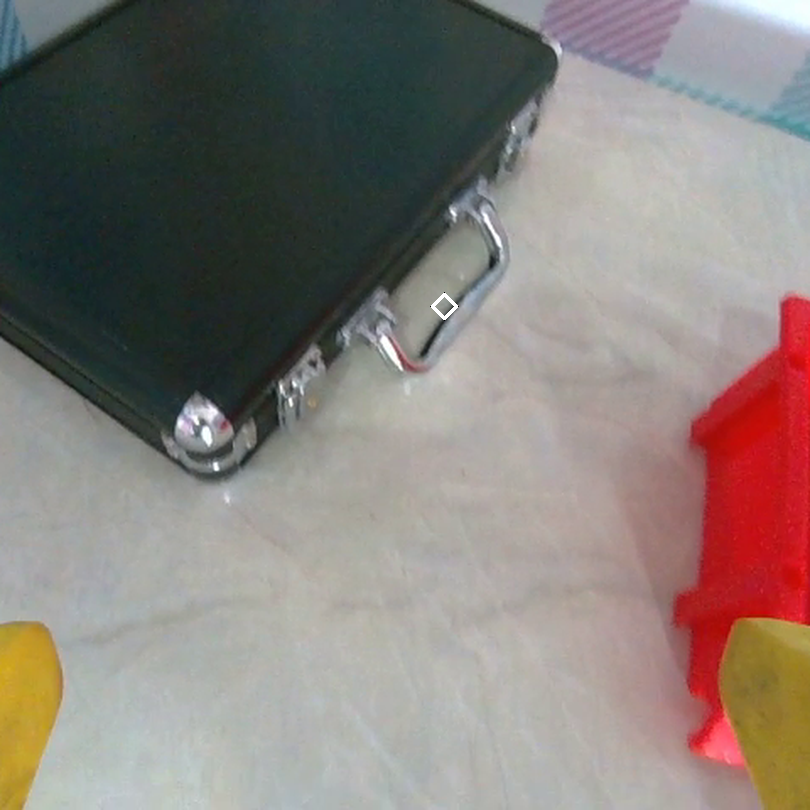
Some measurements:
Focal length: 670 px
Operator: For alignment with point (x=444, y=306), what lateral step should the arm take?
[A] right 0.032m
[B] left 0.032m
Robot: A
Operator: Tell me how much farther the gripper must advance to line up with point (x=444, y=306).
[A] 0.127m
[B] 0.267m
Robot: B
